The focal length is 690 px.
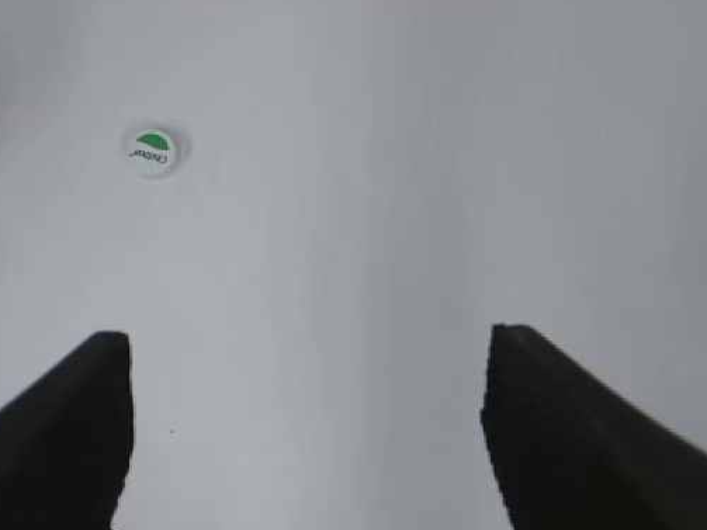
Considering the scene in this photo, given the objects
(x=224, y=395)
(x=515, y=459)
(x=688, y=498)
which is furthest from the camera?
(x=224, y=395)

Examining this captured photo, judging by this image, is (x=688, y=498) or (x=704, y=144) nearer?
(x=688, y=498)

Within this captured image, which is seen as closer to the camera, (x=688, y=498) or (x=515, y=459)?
(x=688, y=498)

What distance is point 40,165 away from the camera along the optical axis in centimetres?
43.2

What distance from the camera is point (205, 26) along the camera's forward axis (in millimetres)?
448

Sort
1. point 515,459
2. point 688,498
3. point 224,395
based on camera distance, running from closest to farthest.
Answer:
point 688,498, point 515,459, point 224,395

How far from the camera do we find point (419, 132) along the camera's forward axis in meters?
0.45

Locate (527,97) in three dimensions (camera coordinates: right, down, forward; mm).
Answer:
(114, -110, 455)

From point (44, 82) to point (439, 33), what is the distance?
0.857 ft

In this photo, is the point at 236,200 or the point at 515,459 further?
the point at 236,200

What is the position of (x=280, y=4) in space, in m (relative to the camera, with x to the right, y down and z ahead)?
(-0.049, -0.173, 0.453)

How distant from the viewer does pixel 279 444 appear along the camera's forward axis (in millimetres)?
422

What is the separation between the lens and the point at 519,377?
106 mm

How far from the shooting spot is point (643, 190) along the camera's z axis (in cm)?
45.3

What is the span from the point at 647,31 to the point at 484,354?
24.1cm

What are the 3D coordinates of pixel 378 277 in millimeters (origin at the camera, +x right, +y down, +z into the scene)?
(16, 8, 437)

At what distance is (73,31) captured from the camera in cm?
44.3

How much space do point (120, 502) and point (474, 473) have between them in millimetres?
212

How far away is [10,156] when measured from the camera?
431mm

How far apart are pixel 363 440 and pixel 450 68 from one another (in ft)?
0.81

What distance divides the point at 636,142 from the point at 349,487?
28.4 centimetres

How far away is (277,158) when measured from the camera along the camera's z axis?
1.449 feet

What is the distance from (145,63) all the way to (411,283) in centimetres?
22.4
